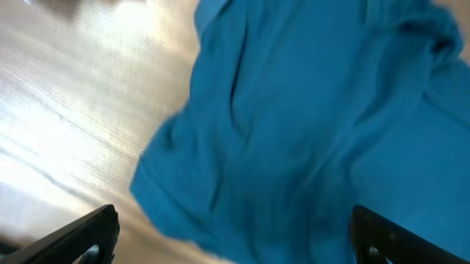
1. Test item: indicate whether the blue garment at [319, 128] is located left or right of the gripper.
right
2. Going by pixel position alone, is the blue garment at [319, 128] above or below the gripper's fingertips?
above
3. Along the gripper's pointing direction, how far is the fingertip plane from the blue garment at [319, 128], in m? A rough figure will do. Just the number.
0.24
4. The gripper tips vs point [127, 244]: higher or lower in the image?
higher
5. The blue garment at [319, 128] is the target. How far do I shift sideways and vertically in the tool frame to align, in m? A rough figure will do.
right by 0.12 and down by 0.07
